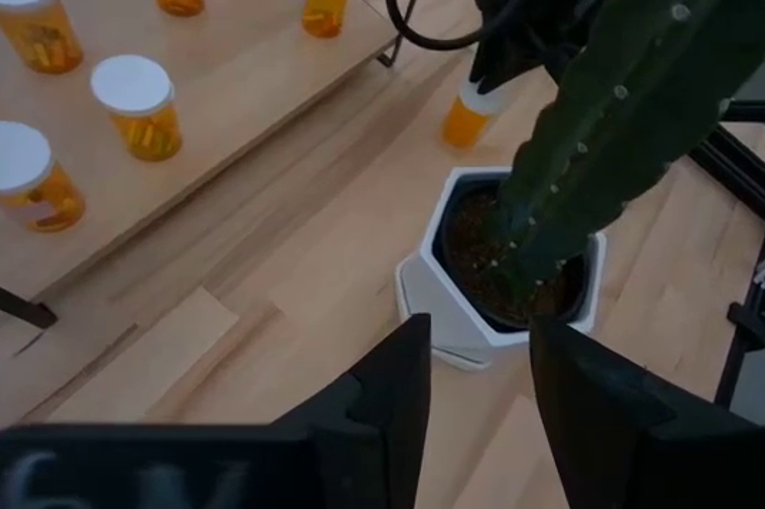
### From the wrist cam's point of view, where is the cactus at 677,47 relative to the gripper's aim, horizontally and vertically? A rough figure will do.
71 millimetres to the right and 69 millimetres up should do it.

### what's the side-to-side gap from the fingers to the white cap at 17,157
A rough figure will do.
For the white cap at 17,157: 253 millimetres to the left.

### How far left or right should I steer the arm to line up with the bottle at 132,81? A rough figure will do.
Roughly 215 millimetres to the left.

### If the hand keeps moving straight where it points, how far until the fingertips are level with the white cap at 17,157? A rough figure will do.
Looks like 166 millimetres.

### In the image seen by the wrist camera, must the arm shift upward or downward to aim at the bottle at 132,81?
It has to go up to point at the bottle at 132,81.

